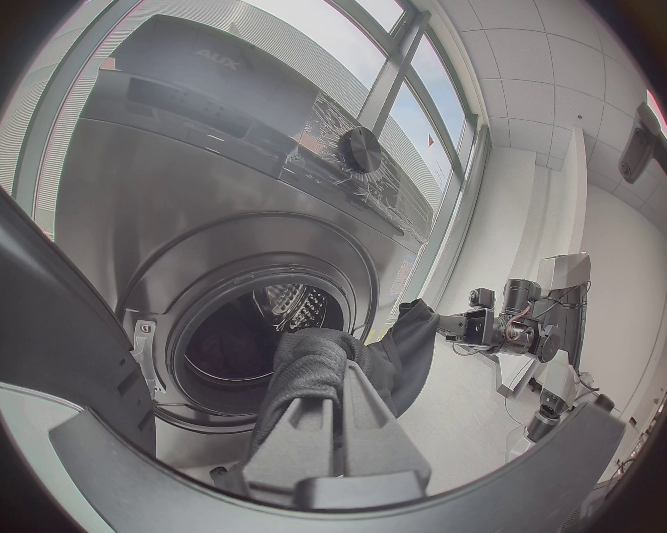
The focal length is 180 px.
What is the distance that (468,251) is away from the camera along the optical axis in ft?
6.331

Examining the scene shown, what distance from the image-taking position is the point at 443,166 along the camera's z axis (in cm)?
160.8

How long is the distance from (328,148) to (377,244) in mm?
176

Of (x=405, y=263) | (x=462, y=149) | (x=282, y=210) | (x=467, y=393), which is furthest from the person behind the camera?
(x=462, y=149)

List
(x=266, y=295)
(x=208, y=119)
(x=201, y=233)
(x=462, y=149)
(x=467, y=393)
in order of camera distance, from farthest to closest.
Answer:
1. (x=462, y=149)
2. (x=467, y=393)
3. (x=266, y=295)
4. (x=201, y=233)
5. (x=208, y=119)

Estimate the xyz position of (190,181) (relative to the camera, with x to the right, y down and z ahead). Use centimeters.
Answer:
(-12.1, -7.3, 12.1)

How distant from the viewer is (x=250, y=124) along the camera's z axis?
0.408 feet

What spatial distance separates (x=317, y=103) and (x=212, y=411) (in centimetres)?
47.7

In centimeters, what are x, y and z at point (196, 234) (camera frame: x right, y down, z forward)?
(-12.7, -3.0, 14.2)

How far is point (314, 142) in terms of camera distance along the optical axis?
0.164m

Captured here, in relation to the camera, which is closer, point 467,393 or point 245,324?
point 245,324

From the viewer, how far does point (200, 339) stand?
1.147ft

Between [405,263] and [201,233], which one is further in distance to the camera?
[405,263]

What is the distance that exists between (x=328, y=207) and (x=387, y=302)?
282mm

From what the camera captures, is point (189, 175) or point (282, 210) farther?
point (282, 210)

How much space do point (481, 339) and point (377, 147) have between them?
29.7 cm

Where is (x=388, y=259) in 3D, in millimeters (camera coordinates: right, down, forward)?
(109, -13, 342)

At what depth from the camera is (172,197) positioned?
116 millimetres

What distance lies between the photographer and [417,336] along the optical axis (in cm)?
21.6

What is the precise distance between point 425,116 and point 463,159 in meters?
0.980

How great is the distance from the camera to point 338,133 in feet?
0.589

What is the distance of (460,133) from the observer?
1596mm

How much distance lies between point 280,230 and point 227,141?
0.106 meters
